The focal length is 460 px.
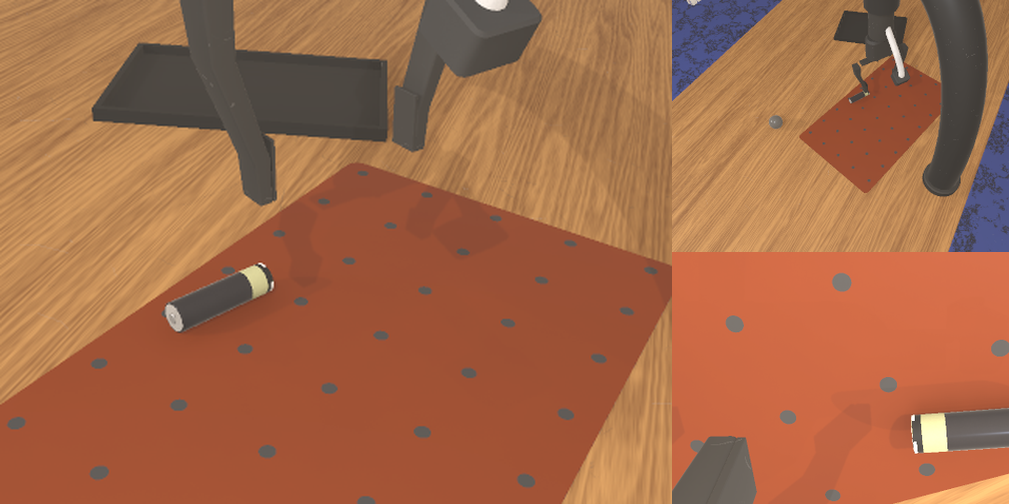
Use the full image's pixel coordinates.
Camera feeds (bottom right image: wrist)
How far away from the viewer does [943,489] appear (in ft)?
0.818

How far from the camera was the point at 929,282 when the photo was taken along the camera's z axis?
0.639 ft

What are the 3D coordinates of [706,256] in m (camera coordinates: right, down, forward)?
(-0.058, -0.053, 0.202)

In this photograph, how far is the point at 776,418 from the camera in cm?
24.0

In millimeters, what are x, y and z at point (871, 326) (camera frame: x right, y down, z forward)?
(14, -24, 208)

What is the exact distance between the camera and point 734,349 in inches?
8.80

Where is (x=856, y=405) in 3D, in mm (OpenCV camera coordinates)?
(8, 14, 230)

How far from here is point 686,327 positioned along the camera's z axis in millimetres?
221

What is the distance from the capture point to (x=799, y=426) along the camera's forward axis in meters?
0.241

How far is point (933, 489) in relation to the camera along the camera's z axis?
0.250 meters

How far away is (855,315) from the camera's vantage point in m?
0.207

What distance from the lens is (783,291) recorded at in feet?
0.675
